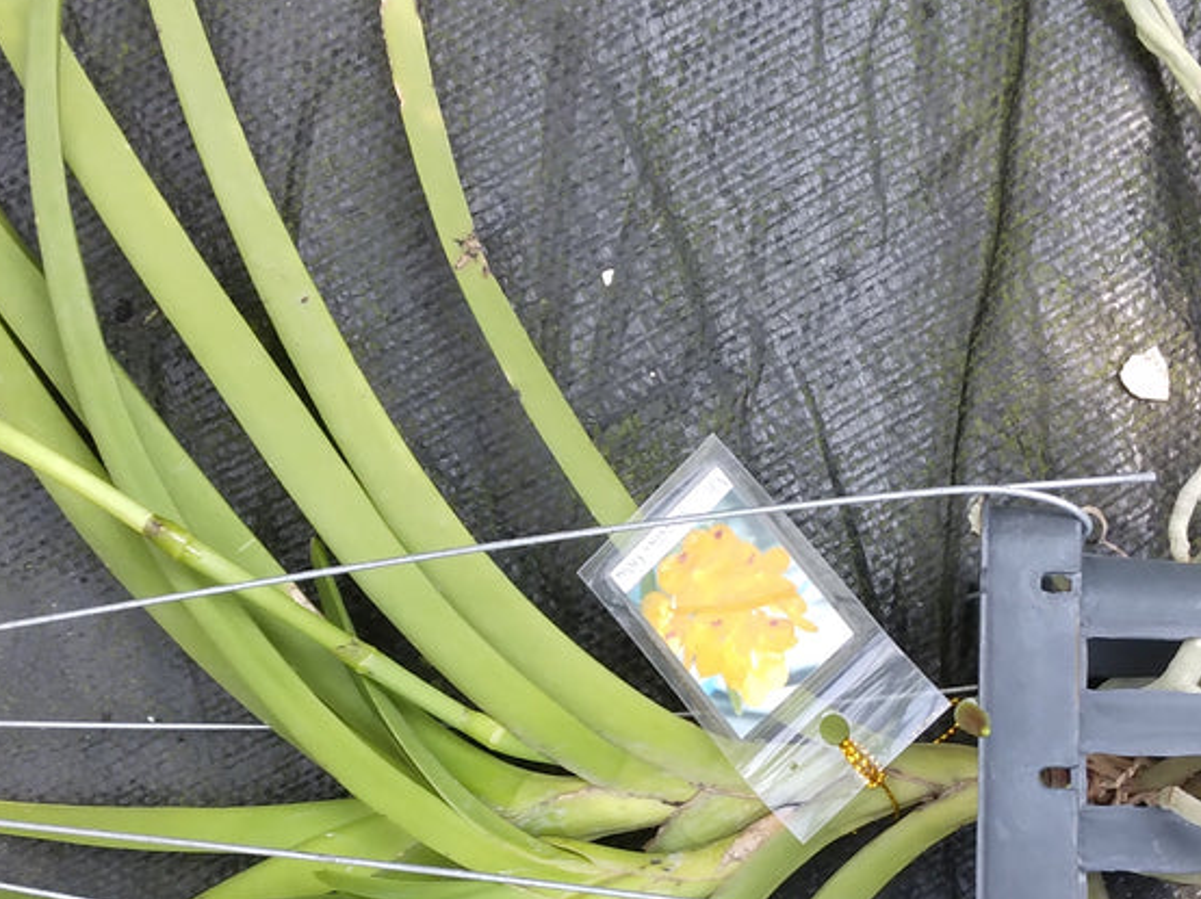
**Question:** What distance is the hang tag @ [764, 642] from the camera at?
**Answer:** 422 mm

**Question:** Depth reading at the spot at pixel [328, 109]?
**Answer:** 459 mm

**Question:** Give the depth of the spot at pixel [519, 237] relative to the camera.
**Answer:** 457 mm

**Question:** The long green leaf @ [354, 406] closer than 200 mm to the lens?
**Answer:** Nope

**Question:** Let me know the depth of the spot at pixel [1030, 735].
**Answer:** 399 mm

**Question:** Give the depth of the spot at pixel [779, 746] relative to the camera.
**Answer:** 423 mm

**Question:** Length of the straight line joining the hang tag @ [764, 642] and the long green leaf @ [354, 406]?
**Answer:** 88 mm

